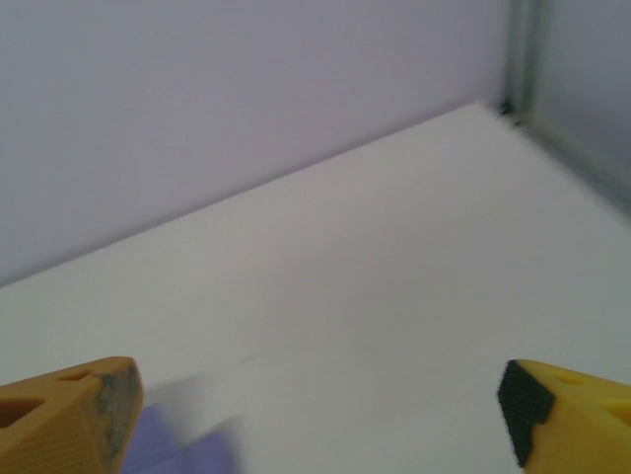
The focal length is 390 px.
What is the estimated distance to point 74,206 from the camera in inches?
19.04

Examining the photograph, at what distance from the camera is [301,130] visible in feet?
1.637

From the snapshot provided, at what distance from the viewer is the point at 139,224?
526 mm

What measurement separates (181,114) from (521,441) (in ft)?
1.480

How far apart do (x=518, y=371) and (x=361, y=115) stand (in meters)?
0.460

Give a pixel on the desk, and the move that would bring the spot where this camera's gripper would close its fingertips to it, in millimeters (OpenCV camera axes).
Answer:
(414, 277), offset (87, 2, 255)

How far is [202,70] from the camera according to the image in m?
0.418

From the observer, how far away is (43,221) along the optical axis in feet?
1.594

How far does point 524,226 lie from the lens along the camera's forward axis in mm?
354

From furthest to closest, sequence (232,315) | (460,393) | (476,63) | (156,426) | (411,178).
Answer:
(476,63) > (411,178) > (232,315) > (156,426) > (460,393)

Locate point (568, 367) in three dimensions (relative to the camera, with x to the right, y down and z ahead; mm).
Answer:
(175, 92, 267)

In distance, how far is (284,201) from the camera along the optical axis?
0.470 metres

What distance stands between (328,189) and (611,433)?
0.415 metres

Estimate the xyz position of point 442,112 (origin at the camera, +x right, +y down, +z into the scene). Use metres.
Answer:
(0.172, -0.172, 0.531)

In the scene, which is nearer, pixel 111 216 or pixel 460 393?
pixel 460 393

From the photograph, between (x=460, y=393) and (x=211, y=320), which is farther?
(x=211, y=320)

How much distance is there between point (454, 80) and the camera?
1.657ft

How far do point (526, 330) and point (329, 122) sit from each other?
1.103 feet
